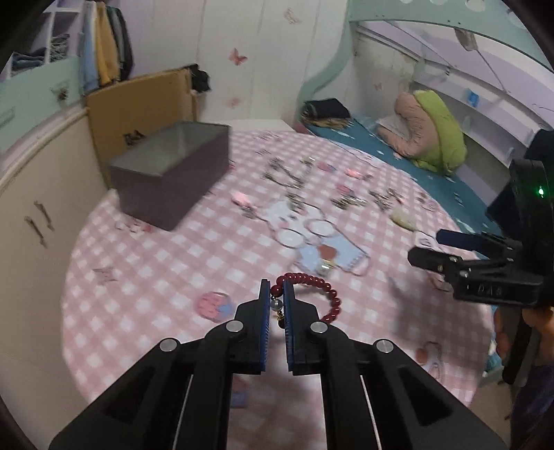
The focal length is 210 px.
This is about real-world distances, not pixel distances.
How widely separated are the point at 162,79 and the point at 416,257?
35.70 inches

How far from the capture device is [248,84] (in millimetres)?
1269

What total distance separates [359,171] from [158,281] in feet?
1.115

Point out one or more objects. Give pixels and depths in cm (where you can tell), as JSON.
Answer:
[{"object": "pink checked bench", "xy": [155, 263], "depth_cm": 17.6}, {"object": "dark open box", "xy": [169, 169], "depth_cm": 17.1}, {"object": "red bead bracelet", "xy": [311, 282]}]

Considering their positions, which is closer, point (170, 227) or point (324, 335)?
point (324, 335)

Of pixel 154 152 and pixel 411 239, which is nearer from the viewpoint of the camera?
pixel 154 152

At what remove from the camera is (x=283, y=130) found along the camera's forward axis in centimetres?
133.1

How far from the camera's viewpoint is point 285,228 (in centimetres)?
22.7

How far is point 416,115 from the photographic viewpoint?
1106 millimetres

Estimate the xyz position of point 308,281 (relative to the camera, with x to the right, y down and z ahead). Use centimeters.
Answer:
(2.3, 3.9, 16.5)

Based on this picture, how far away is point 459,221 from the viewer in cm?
81.6

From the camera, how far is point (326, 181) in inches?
12.04

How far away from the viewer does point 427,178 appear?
1.101 m

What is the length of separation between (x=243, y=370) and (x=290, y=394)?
0.279 ft

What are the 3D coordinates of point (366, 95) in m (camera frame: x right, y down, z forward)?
(0.781, -1.212, 1.494)

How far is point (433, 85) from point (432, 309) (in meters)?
2.146

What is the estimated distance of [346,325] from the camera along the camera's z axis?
15.6cm

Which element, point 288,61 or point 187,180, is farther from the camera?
point 288,61
